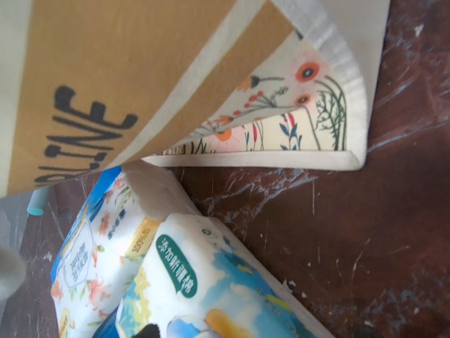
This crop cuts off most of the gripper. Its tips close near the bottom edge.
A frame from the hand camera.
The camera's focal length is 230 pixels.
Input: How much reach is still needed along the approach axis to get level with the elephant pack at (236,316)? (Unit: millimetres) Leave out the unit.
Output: 6
